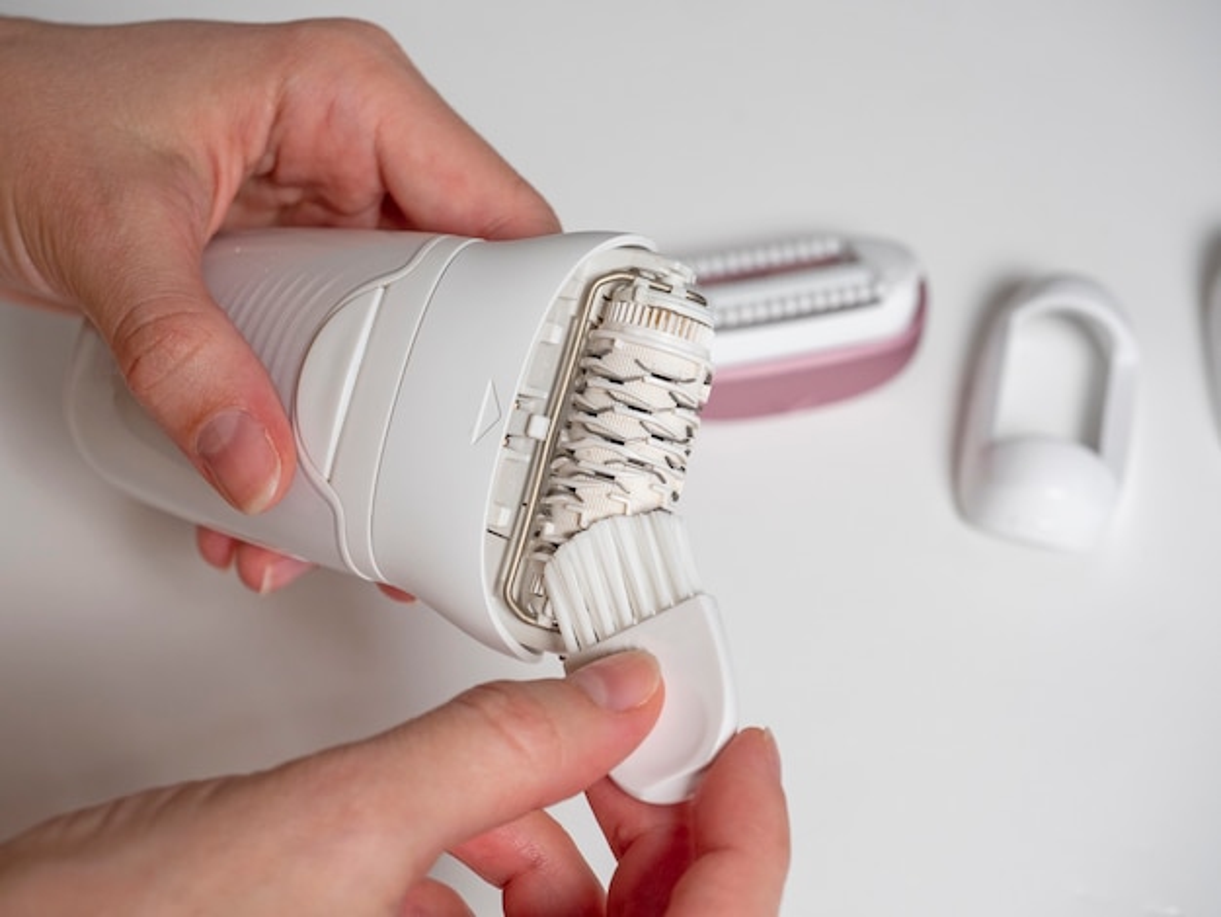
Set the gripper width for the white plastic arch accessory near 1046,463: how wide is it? 1.2 inches.
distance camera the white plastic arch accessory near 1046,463 14.4 inches.
